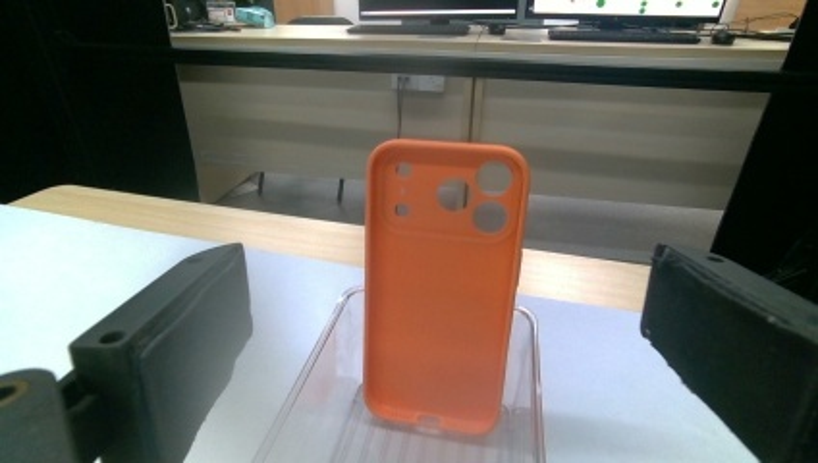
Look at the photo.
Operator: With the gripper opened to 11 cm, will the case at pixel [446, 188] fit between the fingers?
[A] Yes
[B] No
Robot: [A]
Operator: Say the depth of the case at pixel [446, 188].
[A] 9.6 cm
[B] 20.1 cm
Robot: [B]
